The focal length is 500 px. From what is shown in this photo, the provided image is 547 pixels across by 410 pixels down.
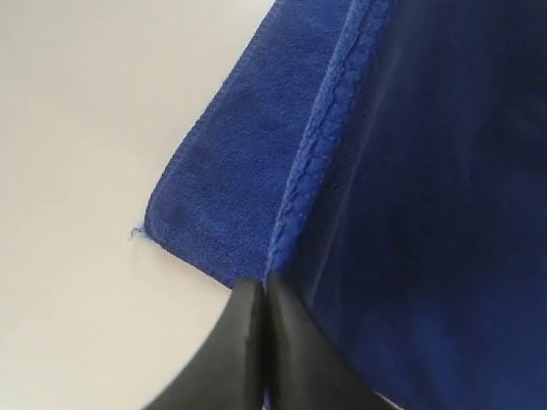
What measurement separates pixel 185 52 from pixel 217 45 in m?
0.024

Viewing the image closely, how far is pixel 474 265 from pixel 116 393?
0.224 meters

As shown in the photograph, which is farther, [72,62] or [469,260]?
[72,62]

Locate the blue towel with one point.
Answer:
[444, 163]

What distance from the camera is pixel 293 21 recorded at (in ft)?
1.118

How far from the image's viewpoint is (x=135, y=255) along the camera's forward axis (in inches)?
12.93

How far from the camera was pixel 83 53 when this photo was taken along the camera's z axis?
1.207ft

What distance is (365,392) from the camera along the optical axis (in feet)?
0.245

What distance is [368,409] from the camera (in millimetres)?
69

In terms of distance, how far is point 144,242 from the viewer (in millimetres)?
330

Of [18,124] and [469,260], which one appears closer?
[469,260]

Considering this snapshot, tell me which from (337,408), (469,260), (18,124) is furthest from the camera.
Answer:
(18,124)

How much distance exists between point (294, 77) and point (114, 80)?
0.438 feet

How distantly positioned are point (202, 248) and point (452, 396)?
0.522 feet

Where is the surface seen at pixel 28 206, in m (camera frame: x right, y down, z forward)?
(-0.169, 0.001, 0.345)

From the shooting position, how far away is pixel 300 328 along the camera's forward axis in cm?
9.2

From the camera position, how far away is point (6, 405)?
0.315 metres

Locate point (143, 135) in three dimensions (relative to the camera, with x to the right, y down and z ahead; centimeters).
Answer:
(-9.0, -4.8, 34.7)
